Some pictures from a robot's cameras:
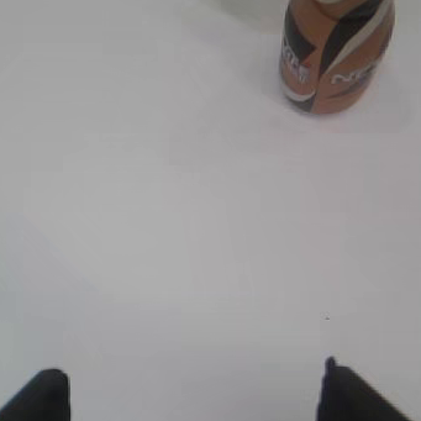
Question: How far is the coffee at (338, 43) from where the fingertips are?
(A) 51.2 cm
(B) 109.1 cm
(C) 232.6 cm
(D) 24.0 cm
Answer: (D) 24.0 cm

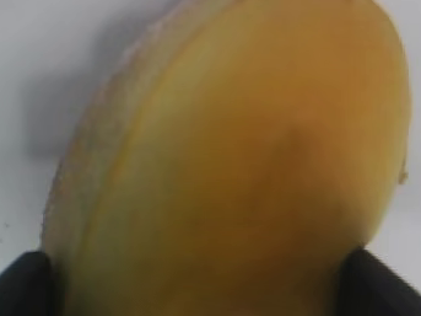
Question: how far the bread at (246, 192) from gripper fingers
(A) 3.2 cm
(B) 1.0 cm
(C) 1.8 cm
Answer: (A) 3.2 cm

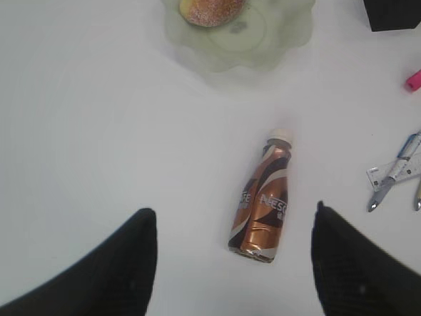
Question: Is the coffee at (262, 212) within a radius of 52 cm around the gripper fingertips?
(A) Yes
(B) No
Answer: (A) Yes

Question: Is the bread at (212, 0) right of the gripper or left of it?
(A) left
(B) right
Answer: (A) left

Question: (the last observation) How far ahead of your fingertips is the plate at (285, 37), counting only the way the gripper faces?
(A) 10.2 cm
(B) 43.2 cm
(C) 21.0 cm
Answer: (B) 43.2 cm

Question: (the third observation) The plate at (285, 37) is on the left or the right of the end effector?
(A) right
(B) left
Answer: (A) right

